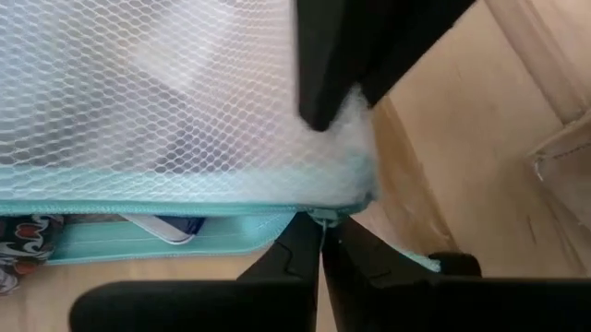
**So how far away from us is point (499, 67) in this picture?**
148 mm.

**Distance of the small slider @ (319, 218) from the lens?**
92 mm.

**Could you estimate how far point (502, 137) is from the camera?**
137 mm.

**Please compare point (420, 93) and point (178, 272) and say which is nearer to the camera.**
Point (178, 272).

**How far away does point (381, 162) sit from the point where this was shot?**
135 mm.

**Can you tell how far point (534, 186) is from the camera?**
130 mm.

